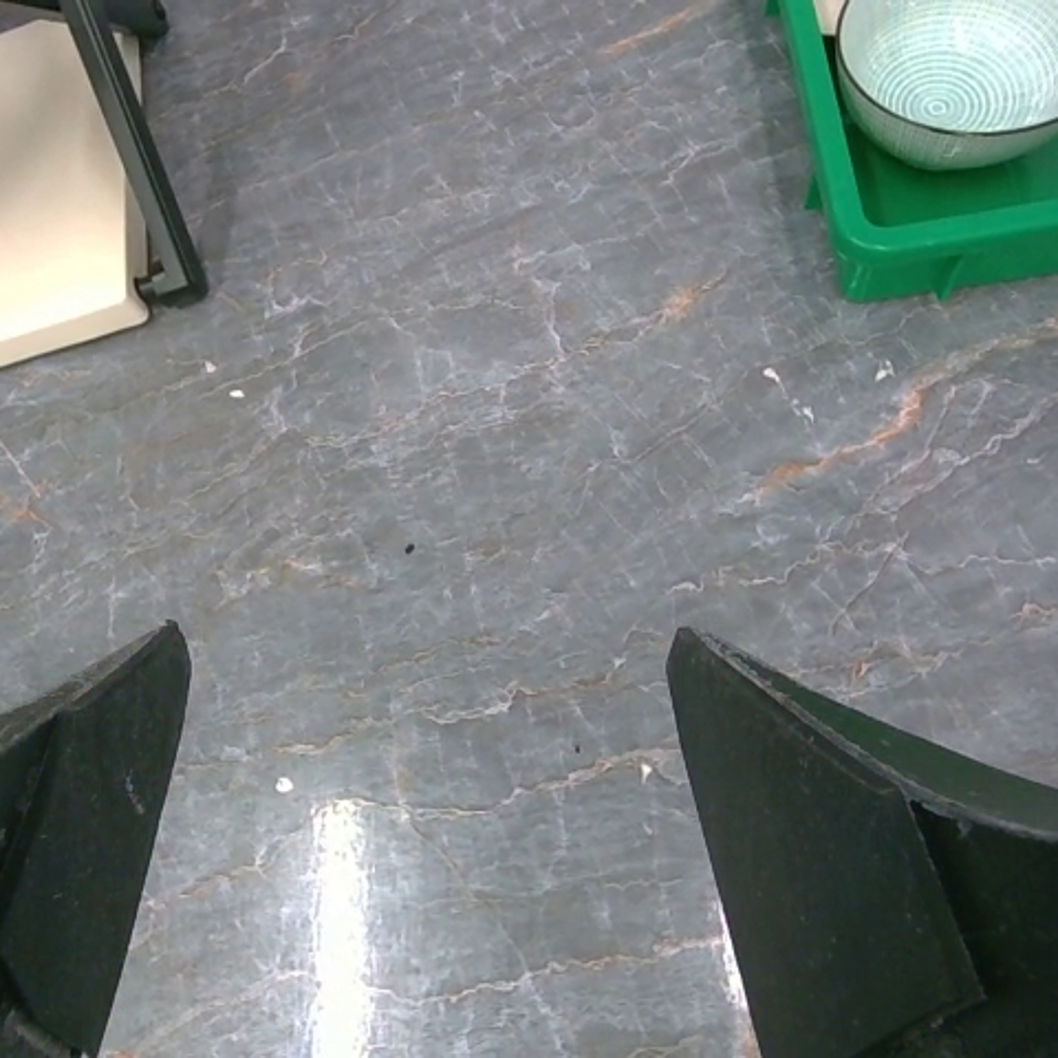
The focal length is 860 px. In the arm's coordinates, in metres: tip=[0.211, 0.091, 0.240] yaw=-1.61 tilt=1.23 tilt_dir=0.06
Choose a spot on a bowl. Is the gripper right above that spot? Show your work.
Bowl: at (970, 67)
Spot straight below the gripper: (569, 762)
Error right in the picture ~ 0.200 m
Error up in the picture ~ 0.291 m
Picture right, in the arm's axes = (cos(yaw), sin(yaw)) = (cos(-1.61), sin(-1.61)) = (-0.039, -0.999)
Picture up, in the arm's axes = (-sin(yaw), cos(yaw)) = (0.999, -0.039)
Move = error right * picture right + error up * picture up = 0.200 * (-0.039, -0.999) + 0.291 * (0.999, -0.039) = (0.283, -0.211) m
Target = tip + move = (0.211, 0.091) + (0.283, -0.211) = (0.494, -0.120) m
Length of the move = sqrt(0.283**2 + (-0.211)**2) = 0.353 m
Lined up (within 0.02 m)? 0.353 >= 0.02, so no
